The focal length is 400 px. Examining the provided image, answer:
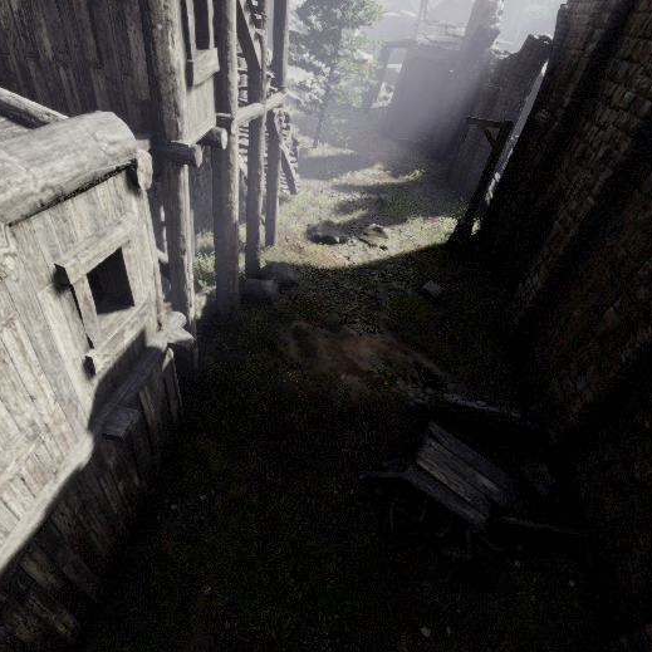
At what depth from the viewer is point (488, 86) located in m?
20.3

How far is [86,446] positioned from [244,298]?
800 centimetres

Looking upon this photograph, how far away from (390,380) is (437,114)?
935 inches

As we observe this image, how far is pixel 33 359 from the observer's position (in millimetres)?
3449

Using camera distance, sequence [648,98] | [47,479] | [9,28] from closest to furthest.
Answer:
1. [47,479]
2. [9,28]
3. [648,98]

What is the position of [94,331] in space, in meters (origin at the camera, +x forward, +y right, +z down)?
(4.25, -2.55, 0.06)

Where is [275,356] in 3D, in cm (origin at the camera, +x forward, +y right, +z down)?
(1030, -134, 81)

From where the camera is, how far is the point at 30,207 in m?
3.11

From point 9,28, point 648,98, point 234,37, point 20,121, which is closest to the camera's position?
point 20,121

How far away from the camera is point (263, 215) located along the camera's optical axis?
16.7m

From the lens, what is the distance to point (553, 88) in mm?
15178

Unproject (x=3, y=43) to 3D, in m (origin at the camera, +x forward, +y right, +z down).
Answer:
(5.78, -4.71, -4.09)

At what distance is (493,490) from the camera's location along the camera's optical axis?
8.10 metres

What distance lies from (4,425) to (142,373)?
221 centimetres

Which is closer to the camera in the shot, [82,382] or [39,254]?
[39,254]

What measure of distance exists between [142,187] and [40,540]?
404 cm

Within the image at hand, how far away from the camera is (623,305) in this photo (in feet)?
26.3

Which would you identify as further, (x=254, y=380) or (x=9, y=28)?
(x=254, y=380)

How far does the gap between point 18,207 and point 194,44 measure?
4.84 m

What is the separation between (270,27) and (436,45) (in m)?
14.0

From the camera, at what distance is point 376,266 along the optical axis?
49.6 feet

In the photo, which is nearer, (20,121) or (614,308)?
(20,121)

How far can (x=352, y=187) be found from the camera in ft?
68.6
